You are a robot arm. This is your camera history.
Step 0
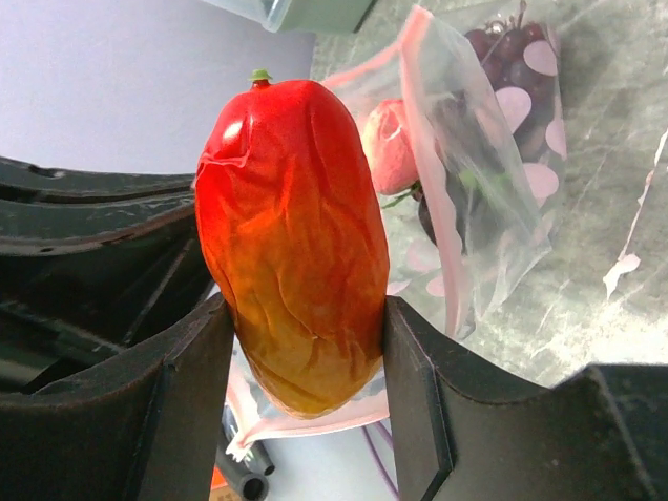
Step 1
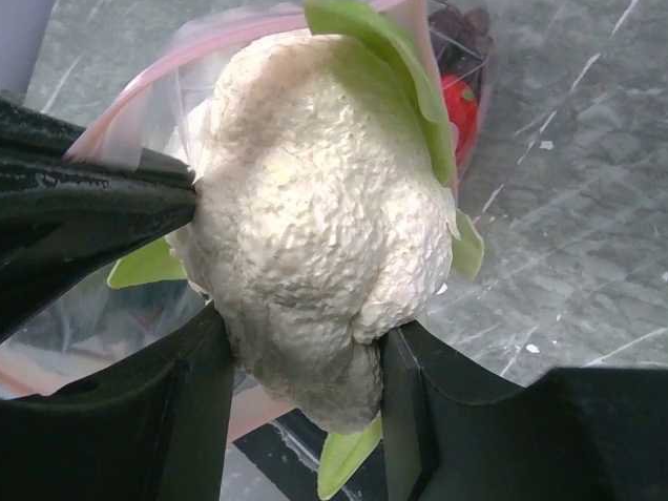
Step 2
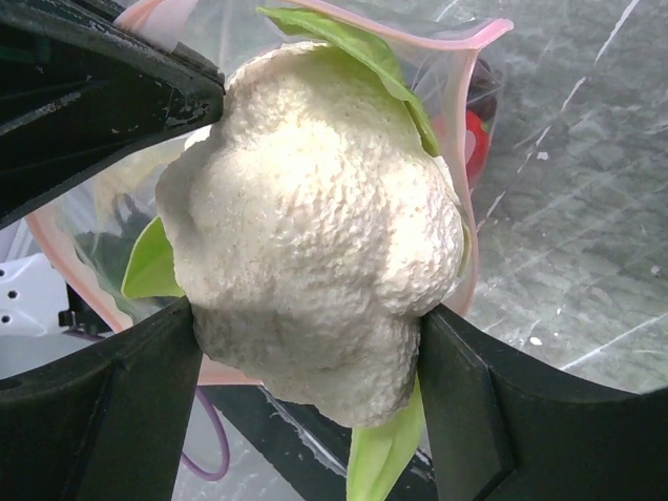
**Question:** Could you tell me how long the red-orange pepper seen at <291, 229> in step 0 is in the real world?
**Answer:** 95 millimeters

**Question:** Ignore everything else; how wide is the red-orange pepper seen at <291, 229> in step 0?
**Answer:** 50 millimeters

